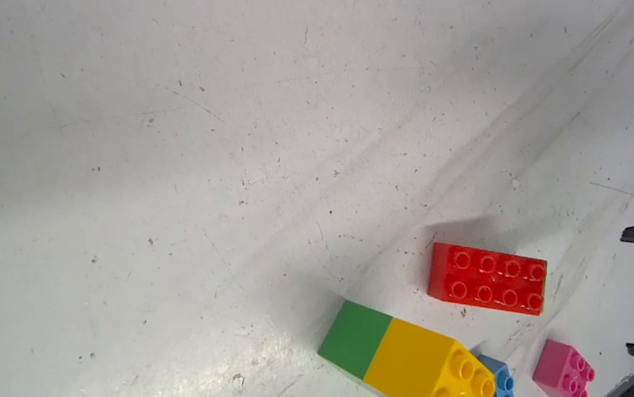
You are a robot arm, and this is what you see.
Query: Is the camera closer to the spot at pixel 456,351 than to the spot at pixel 435,35?
Result: yes
Query: Tell me the distance from the viewpoint to the spot at pixel 235,95.
Result: about 22.3 cm
Query: The spot at pixel 373,99 is how far from the camera?
Result: about 27.0 cm
Query: Quick one: the spot at pixel 131,91 or the spot at pixel 568,84, which is farther out from the camera?
Result: the spot at pixel 568,84
Query: Distance of the spot at pixel 279,88 from the lens?
Result: about 23.6 cm
Query: how far the spot at pixel 279,88 from the spot at pixel 435,35
Result: about 11.9 cm
